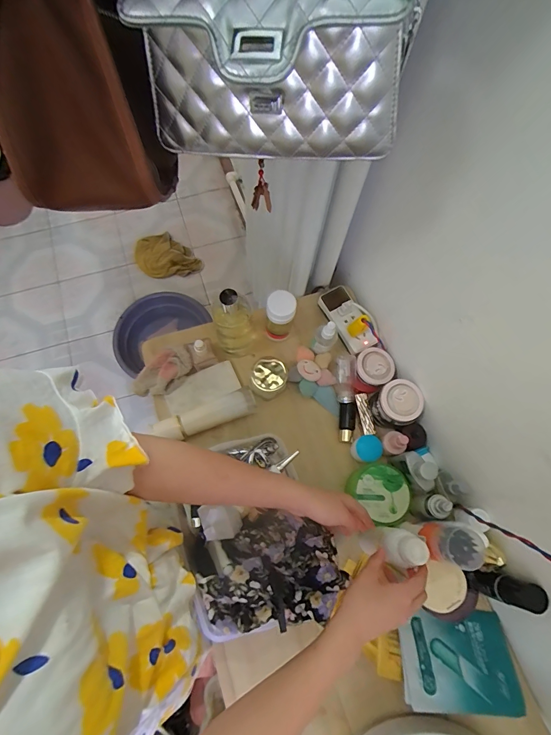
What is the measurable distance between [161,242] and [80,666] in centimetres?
167.2

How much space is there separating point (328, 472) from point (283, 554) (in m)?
0.20

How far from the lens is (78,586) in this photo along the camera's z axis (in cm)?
23.9

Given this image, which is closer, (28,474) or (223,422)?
(28,474)

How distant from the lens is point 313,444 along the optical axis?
65.8 cm

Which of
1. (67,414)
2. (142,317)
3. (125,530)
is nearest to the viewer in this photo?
(67,414)

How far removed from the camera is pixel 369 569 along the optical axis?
0.43m

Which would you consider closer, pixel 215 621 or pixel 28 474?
pixel 28 474

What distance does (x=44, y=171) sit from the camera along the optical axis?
0.32 meters

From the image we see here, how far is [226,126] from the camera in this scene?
321 mm

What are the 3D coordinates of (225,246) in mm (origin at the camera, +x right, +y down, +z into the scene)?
(-235, -562, 1673)

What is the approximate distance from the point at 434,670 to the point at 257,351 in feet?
1.94

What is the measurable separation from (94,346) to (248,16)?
4.984 ft

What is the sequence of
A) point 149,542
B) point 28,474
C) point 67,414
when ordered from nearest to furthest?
point 28,474
point 67,414
point 149,542

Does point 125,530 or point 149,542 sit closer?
point 125,530

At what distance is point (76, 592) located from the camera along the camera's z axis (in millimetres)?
234

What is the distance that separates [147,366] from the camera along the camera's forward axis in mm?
676

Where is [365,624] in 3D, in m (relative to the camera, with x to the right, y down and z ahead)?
(0.099, 0.284, 0.387)

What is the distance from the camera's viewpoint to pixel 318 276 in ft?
2.48

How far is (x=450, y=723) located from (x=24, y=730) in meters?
0.62

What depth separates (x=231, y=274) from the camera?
5.466 feet

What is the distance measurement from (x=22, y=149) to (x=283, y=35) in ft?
0.76

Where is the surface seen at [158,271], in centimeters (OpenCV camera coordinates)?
(-52.7, -43.0, 160.3)
